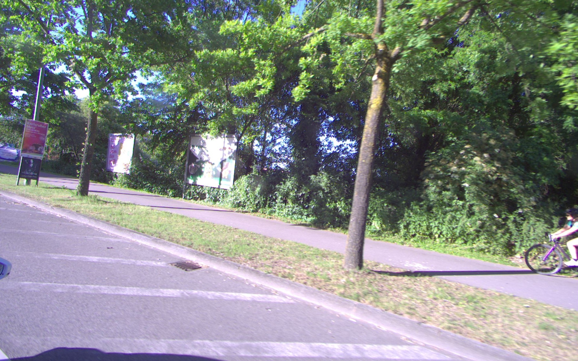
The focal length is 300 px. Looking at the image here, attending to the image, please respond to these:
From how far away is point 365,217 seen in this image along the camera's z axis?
5.34 m

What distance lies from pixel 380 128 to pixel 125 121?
1598 centimetres

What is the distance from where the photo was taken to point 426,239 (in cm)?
956

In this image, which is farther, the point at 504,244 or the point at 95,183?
the point at 95,183

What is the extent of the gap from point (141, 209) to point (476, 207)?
1083 cm

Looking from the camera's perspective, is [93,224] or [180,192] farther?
[180,192]

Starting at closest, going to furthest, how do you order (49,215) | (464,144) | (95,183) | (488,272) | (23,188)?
(488,272) → (49,215) → (464,144) → (23,188) → (95,183)

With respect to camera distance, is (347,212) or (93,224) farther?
(347,212)

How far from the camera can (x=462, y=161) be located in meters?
9.63

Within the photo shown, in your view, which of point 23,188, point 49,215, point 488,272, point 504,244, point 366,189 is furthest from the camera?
point 23,188

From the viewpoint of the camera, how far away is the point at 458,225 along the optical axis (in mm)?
8893

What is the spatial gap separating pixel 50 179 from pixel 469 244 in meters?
21.5

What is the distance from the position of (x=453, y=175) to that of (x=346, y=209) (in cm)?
361

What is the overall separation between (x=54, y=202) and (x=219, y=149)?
827 centimetres

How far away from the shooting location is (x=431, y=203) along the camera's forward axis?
984 centimetres

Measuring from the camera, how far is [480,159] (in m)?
8.98

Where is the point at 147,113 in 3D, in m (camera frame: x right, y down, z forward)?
(-8.59, -4.33, 17.89)

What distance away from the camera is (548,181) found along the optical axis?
359 inches

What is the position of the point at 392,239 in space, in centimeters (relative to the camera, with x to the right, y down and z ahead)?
(329, 159, 962)

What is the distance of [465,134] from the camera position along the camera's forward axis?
31.6 feet

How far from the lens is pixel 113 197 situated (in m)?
13.0

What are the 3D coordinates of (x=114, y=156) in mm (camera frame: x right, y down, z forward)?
(-13540, -2382, 22863)

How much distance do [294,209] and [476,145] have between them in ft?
22.8
